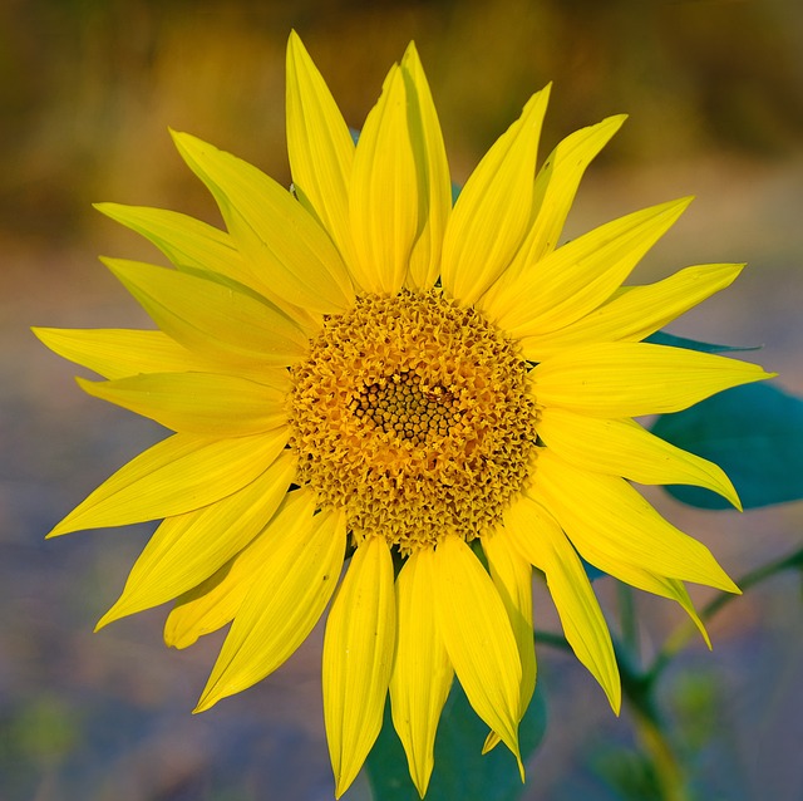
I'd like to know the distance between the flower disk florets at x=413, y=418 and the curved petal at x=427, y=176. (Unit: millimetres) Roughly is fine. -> 44
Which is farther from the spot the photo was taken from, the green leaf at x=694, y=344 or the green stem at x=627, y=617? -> green stem
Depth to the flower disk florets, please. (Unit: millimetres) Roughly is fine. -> 254
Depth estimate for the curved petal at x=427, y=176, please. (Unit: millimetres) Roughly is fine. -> 236
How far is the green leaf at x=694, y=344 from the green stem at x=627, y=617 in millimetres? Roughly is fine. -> 86
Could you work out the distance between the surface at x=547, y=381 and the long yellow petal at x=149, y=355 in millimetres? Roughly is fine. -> 69
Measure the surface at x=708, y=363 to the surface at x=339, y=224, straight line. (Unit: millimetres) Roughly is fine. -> 66
